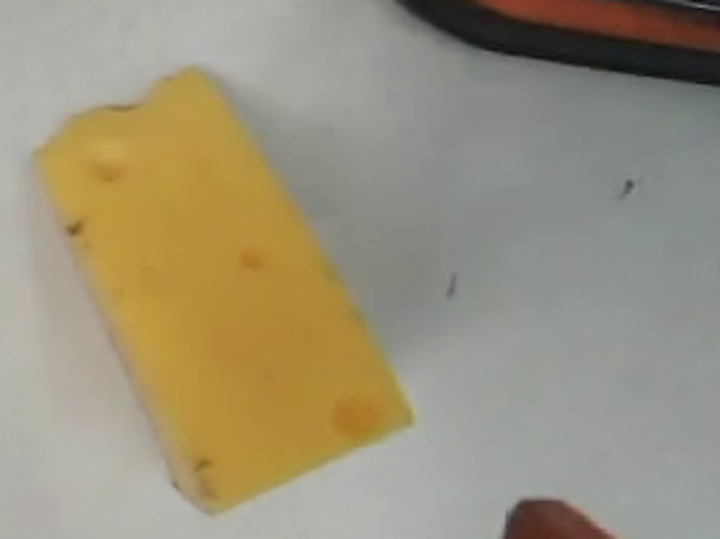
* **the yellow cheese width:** 3.4 cm
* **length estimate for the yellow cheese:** 6.4 cm
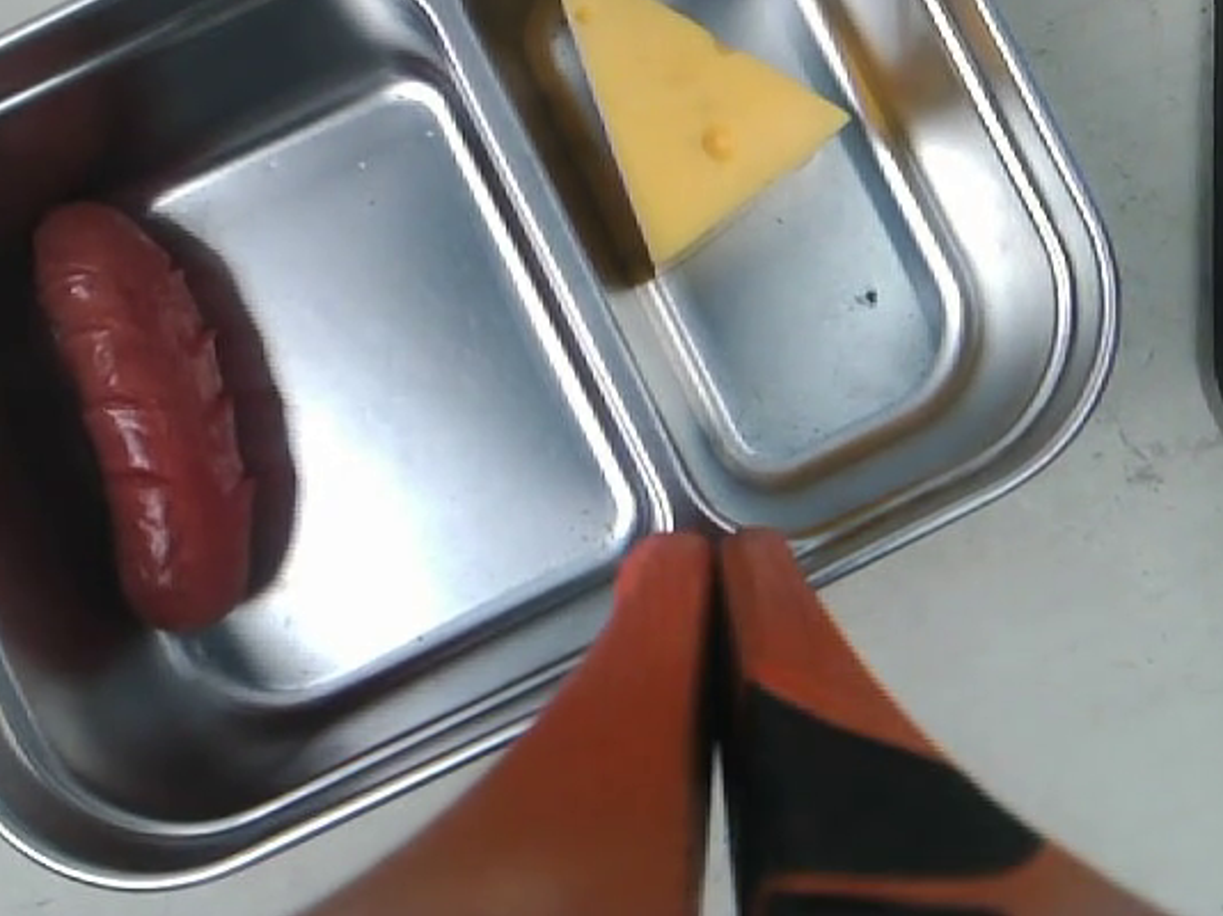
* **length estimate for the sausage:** 9.4 cm
